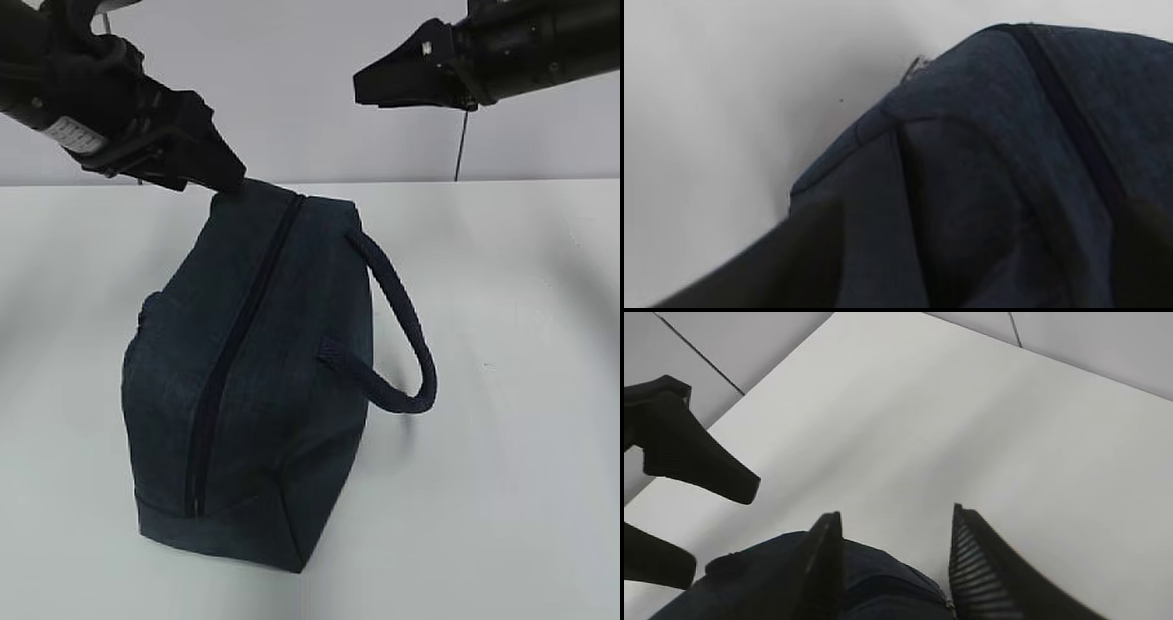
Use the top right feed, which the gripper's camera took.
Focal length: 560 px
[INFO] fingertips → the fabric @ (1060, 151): 0.041 m
